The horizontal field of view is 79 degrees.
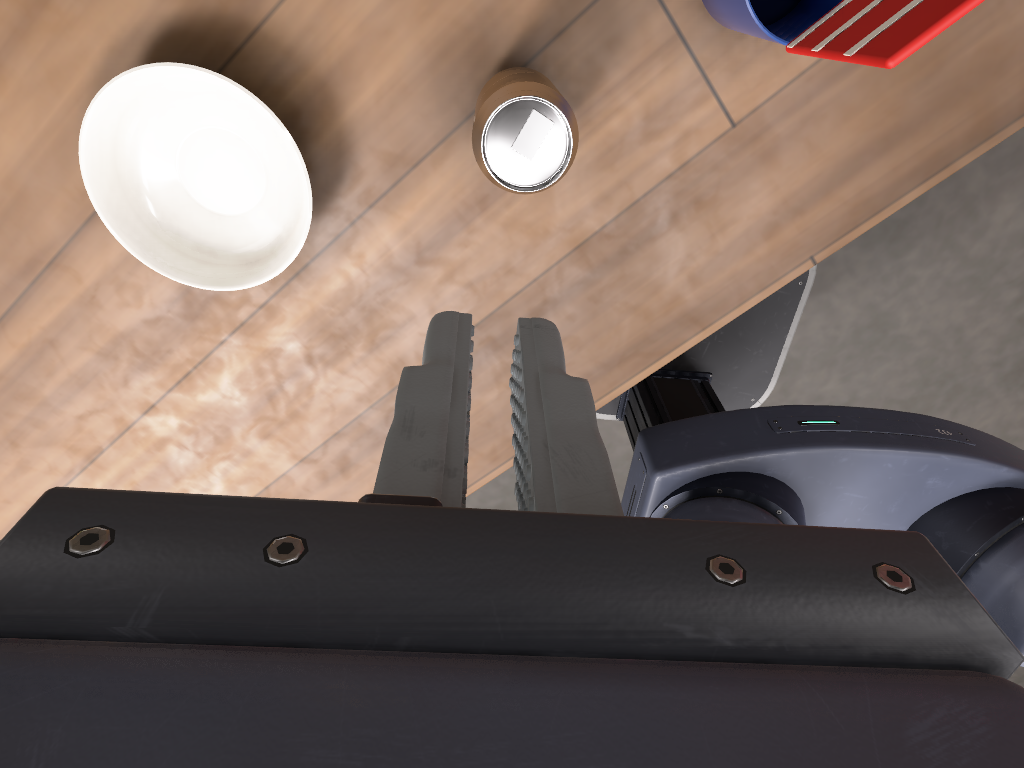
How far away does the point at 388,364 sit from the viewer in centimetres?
55.2

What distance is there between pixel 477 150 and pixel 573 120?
57 millimetres

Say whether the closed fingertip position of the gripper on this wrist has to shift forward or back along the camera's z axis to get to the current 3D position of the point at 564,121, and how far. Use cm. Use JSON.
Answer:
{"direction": "forward", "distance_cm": 17.9}

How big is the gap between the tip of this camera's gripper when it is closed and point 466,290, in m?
0.36

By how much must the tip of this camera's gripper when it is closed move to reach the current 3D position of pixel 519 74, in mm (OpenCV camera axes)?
(10, -178, 213)

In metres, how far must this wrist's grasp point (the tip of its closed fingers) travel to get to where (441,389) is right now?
0.04

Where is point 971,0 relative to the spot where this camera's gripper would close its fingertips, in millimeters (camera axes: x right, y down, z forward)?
(142, -105, 22)

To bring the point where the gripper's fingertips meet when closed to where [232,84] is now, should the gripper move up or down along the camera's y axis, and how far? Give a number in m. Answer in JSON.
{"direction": "up", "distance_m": 0.177}

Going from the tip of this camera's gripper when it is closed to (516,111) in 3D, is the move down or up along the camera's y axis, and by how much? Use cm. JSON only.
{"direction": "up", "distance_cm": 13.9}

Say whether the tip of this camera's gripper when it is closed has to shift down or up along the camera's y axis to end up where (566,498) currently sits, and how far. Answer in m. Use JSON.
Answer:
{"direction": "down", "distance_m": 0.028}

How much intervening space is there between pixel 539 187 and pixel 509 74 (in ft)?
0.28

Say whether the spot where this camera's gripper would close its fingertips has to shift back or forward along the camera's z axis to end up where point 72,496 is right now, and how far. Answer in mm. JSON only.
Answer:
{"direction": "back", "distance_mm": 91}

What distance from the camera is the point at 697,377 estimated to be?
4.246 ft

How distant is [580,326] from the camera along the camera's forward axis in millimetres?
538

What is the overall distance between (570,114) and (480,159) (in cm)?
5.6

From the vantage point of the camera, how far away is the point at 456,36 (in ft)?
1.38

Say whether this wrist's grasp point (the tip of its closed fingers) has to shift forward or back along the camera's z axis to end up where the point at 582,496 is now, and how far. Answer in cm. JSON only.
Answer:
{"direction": "back", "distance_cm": 6.3}

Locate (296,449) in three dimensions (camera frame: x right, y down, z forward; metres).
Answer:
(-0.207, 0.063, 0.597)

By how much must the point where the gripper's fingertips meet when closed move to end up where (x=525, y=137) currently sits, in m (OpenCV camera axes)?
(0.013, -0.127, 0.182)

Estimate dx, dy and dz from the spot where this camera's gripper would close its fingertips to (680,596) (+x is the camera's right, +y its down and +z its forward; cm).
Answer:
(2.4, 3.3, -9.5)
